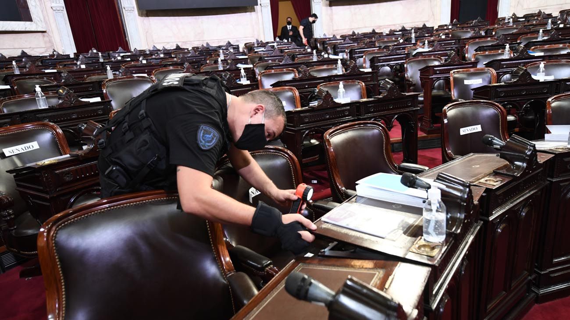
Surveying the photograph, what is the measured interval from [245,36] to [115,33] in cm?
390

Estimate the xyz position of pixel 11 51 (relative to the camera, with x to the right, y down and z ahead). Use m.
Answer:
(-6.69, -2.64, 8.23)

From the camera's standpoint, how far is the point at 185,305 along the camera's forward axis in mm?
988

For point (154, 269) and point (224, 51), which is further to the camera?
point (224, 51)

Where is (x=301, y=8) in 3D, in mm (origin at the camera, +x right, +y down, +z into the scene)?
(576, -5311, 11820)

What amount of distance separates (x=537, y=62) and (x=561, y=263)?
2.71m

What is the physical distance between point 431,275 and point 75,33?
36.1 feet

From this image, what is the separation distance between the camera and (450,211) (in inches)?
36.3

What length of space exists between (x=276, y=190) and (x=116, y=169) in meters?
0.57

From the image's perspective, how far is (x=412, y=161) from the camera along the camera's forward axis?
2891mm

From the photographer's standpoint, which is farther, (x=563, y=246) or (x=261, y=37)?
(x=261, y=37)

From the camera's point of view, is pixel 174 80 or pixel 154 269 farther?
pixel 174 80

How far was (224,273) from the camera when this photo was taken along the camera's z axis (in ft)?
3.47

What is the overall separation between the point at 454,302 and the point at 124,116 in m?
1.25

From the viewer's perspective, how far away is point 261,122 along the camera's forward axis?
47.4 inches

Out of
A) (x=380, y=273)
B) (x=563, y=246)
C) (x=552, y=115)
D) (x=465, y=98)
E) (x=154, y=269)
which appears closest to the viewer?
(x=380, y=273)

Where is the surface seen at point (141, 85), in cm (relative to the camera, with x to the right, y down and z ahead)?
(-146, -76, 343)

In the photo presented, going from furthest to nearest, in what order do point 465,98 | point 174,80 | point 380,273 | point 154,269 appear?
point 465,98 > point 174,80 > point 154,269 > point 380,273

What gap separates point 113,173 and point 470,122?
195cm

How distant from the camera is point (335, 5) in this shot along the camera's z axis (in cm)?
1153

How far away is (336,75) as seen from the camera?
3.75 meters

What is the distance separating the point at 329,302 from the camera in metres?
0.54

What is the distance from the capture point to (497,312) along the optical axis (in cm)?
138
